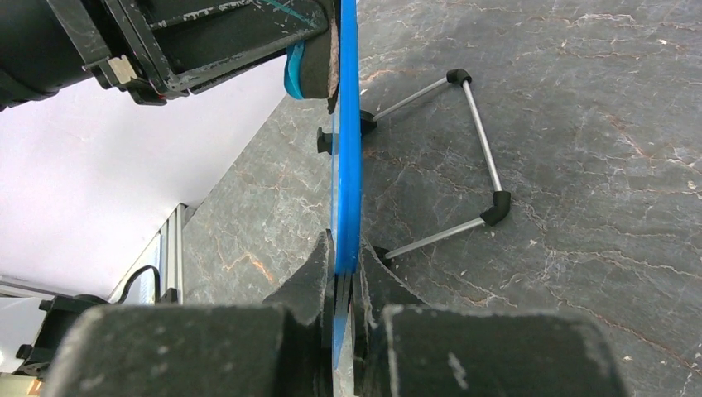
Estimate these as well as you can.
Q: Need the farther of pixel <486, 130> and pixel <128, 346> from the camera.
A: pixel <486, 130>
Q: Need the farther of pixel <23, 289> and pixel <685, 293> from the camera.
A: pixel <23, 289>
Q: How far is pixel <669, 189> from me, looking through this camera?
A: 0.182m
